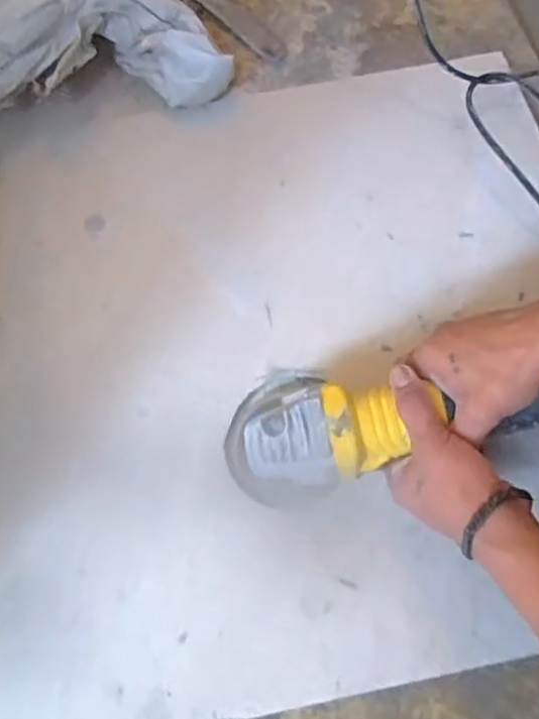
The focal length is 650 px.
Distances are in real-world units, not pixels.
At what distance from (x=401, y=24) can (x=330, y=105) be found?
0.550ft

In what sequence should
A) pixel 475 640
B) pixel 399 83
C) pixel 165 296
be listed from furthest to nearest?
1. pixel 399 83
2. pixel 165 296
3. pixel 475 640

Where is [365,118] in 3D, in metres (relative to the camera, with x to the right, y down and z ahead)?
(0.109, -0.272, 0.697)

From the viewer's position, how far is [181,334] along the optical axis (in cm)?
63.4

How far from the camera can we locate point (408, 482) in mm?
489

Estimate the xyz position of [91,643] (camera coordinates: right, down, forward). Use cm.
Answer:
(-13.7, 21.4, 54.8)

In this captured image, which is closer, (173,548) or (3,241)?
(173,548)

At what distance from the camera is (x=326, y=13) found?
0.76 meters

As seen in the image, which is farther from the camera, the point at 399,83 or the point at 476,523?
the point at 399,83

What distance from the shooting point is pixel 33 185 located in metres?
0.69

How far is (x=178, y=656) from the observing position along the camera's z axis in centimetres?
54.1

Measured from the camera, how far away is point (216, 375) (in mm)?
629

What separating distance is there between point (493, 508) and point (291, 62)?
1.816ft

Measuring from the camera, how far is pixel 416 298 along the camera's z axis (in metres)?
0.63

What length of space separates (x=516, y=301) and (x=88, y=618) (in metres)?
0.46

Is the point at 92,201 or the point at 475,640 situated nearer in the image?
the point at 475,640

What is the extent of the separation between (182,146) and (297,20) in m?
0.23

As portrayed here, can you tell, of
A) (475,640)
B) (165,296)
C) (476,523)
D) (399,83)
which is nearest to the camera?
(476,523)

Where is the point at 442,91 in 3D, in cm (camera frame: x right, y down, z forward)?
(19.6, -30.5, 69.5)

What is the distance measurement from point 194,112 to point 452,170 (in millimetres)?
293

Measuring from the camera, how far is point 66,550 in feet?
1.88

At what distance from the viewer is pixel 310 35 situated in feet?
2.46

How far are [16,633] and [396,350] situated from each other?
1.276 feet
